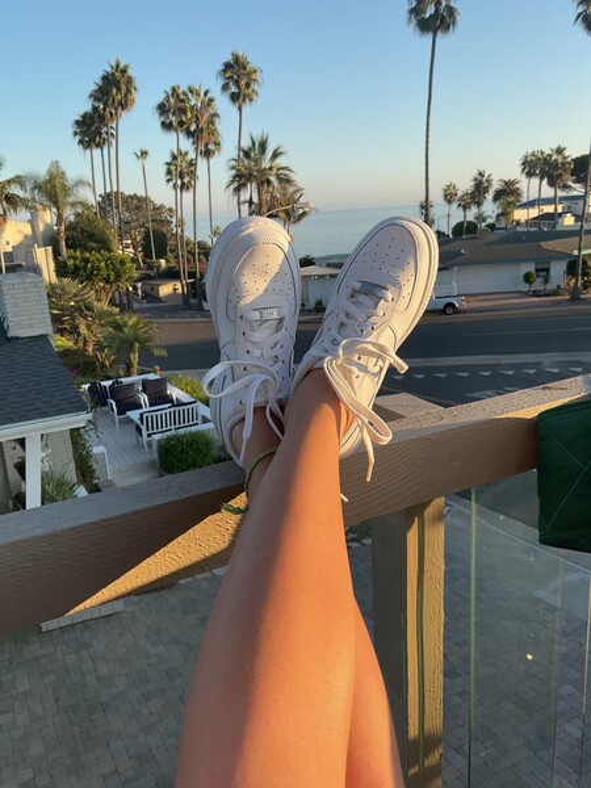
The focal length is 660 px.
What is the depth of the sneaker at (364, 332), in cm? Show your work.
Opposite edges: (409, 219), (342, 457)
Physical size parallel to the image plane ~ 26.5 cm
Apparent size = sqrt((409 - 342)**2 + (457 - 219)**2) = 247 px
Distance from the camera = focal length * physical size / apparent size = 660 * 26.5 / 247 = 70.8 cm
